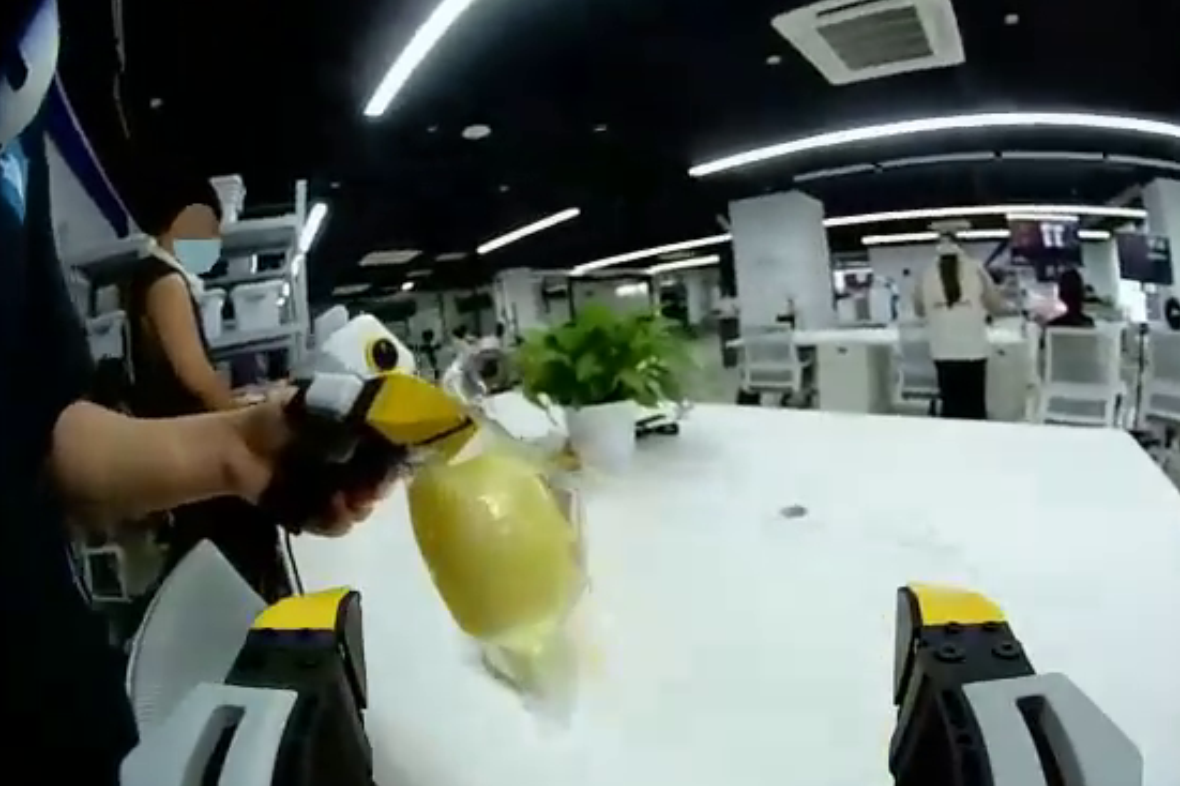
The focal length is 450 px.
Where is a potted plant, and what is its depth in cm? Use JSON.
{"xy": [607, 363], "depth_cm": 85.9}
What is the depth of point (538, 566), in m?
0.154
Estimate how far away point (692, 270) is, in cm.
550.8
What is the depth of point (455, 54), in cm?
206.5
